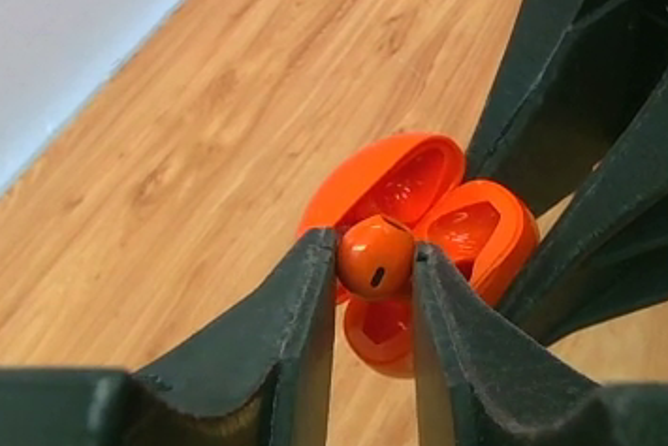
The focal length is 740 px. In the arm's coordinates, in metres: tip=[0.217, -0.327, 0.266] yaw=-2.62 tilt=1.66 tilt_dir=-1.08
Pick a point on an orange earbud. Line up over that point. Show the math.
Orange earbud: pixel (375, 256)
Spot straight below the gripper: (373, 252)
Offset right in the picture ≈ 0.004 m
Offset up in the picture ≈ -0.008 m
Picture right, in the arm's axes = (cos(yaw), sin(yaw)) = (cos(-2.62), sin(-2.62)) = (-0.867, -0.498)
Picture up, in the arm's axes = (-sin(yaw), cos(yaw)) = (0.498, -0.867)
Move = offset right × picture right + offset up × picture up = 0.004 × (-0.867, -0.498) + (-0.008) × (0.498, -0.867) = (-0.007, 0.005) m
Target = tip + move = (0.217, -0.327) + (-0.007, 0.005) = (0.210, -0.322) m
Length of the move = √((-0.007)² + 0.005²) = 0.009 m
Lined up to begin with (within 0.02 m)? 0.009 < 0.02, so yes
